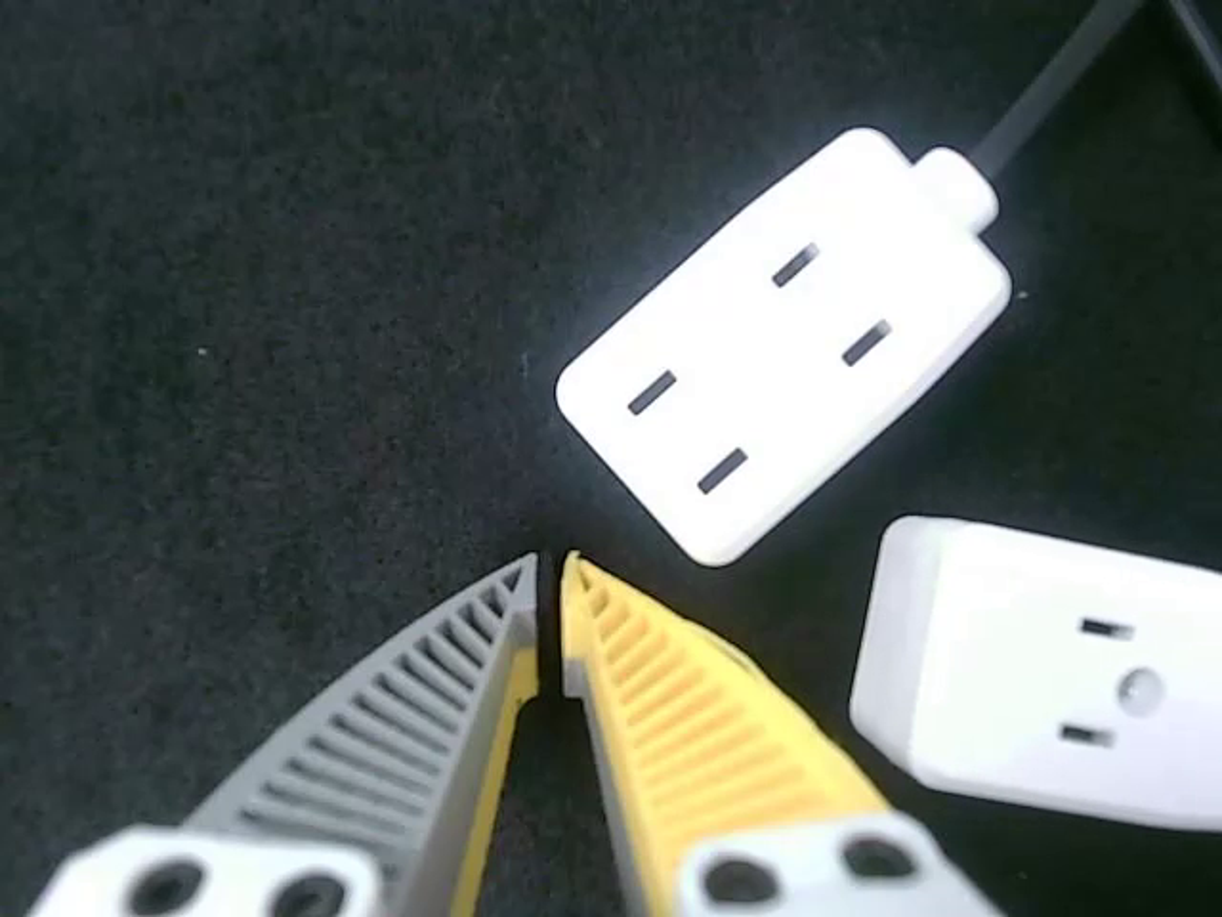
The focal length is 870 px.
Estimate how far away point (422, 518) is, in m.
0.121
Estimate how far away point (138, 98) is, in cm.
12.0
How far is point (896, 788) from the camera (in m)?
0.120
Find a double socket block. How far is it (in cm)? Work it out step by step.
Position in the image: (783, 373)
Edges: (627, 485), (978, 172)
Size in the image = √((978 - 627)² + (485 - 172)²) = 470 px
Real size ≈ 5.5 cm
Distance = focal length × real size / size in the image = 870 × 5.5 / 470 = 10.2 cm
